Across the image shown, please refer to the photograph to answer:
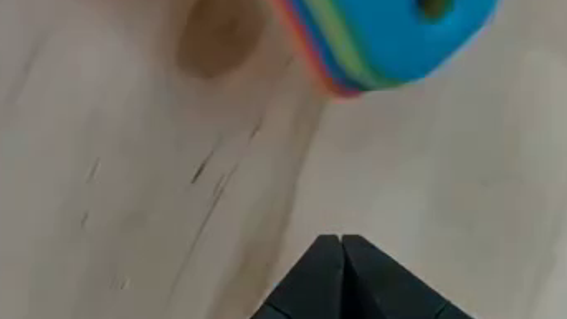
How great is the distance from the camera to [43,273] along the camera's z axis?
0.114 metres

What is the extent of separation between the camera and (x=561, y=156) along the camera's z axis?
0.157m

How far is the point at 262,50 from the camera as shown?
129 mm

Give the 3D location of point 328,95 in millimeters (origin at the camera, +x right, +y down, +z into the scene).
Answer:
(11, -16, 134)

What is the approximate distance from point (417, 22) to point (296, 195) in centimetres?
6.0

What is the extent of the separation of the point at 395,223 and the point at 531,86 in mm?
59

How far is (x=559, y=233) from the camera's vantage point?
157mm

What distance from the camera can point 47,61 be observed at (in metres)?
0.115

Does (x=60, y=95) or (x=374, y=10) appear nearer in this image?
(x=374, y=10)

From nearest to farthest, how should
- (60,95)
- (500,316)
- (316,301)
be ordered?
(316,301)
(60,95)
(500,316)

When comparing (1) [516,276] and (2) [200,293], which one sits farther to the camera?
(1) [516,276]

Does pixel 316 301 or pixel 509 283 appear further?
pixel 509 283

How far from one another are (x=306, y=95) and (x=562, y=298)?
100 mm

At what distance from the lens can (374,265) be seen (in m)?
0.089

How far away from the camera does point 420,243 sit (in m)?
0.142

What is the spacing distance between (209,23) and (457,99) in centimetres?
7.0

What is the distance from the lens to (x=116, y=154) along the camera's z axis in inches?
4.69

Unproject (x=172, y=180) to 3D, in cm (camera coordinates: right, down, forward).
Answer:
(-2.5, 0.5, 12.3)

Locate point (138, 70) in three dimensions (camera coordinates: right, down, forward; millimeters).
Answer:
(-32, -20, 121)

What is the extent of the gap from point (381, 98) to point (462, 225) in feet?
0.139

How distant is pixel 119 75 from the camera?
119 millimetres

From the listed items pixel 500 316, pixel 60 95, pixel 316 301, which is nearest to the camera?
pixel 316 301

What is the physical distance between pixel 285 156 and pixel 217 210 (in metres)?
0.021
